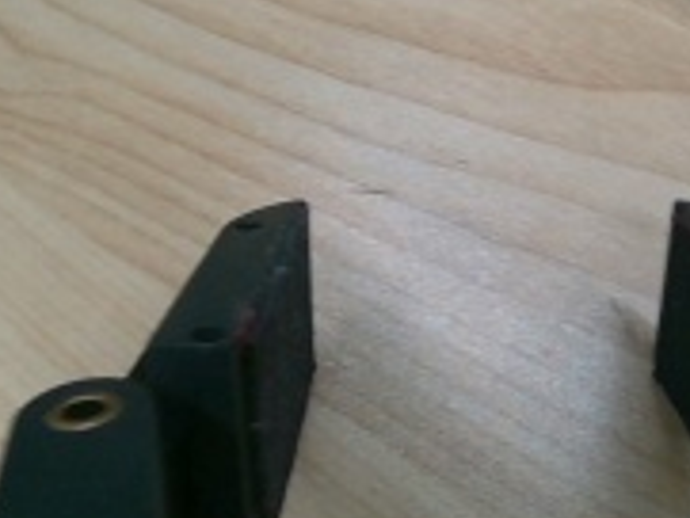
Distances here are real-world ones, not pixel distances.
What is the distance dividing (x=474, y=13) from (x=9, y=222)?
8.7cm

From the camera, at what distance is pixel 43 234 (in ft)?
0.445

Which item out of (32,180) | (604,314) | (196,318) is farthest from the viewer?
(32,180)

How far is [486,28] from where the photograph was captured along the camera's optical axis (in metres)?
0.146

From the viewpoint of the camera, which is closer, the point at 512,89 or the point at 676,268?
the point at 676,268

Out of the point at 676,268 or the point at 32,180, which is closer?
the point at 676,268

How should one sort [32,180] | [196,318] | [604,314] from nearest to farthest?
[196,318]
[604,314]
[32,180]

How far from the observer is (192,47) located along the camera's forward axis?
0.497 ft

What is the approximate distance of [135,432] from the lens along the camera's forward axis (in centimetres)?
6.6

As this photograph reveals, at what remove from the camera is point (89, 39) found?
0.155 metres

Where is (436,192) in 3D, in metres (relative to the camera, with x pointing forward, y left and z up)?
(0.131, -0.015, 0.011)

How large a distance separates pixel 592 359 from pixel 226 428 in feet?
0.205

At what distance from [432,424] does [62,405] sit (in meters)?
0.057

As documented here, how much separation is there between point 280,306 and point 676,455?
6.0 cm

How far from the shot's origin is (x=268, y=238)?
9.1 centimetres

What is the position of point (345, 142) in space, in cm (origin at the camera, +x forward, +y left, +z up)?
(13.8, 0.0, 1.9)

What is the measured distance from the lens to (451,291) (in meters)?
0.123

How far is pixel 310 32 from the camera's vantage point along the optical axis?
0.150 m

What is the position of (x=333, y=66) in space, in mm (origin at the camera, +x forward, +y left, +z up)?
(146, 2, 34)

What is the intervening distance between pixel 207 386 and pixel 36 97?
97 mm

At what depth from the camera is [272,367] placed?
80mm
